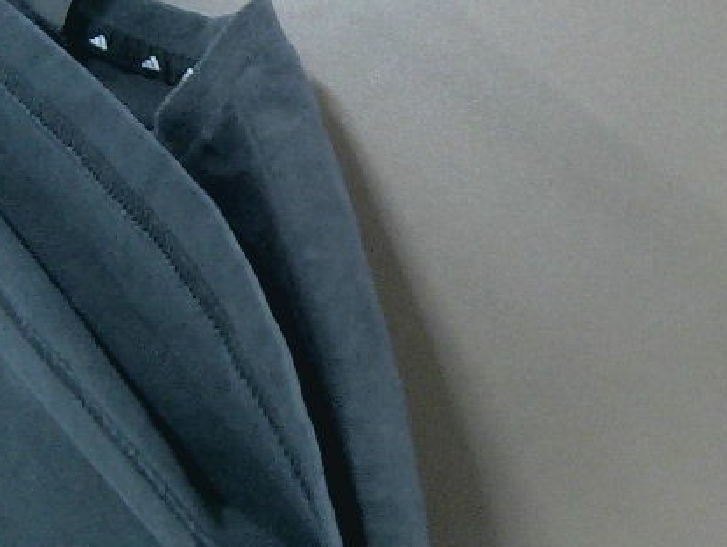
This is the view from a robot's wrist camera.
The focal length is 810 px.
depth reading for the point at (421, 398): 22.8 cm.
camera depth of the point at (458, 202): 22.8 cm.
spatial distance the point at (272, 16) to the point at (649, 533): 17.2 cm.
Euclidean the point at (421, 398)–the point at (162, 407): 7.1 cm.
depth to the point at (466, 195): 22.8 cm.
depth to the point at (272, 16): 22.9 cm.
